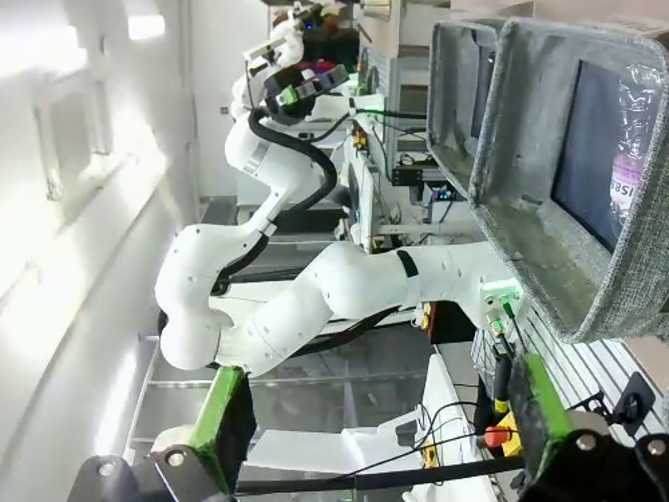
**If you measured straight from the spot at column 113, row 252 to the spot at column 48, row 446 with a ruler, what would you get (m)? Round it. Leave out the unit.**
1.4

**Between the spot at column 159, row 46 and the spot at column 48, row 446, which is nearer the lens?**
spot at column 48, row 446

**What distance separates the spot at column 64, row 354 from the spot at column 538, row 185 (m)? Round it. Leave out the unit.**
2.7

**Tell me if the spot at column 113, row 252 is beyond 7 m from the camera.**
No

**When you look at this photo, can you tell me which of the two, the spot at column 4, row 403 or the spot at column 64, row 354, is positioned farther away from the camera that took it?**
spot at column 64, row 354

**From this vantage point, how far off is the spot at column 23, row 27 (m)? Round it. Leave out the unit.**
2.0

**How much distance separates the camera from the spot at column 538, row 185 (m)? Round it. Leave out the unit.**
0.5

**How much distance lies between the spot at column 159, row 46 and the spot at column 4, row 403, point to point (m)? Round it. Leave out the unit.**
3.4

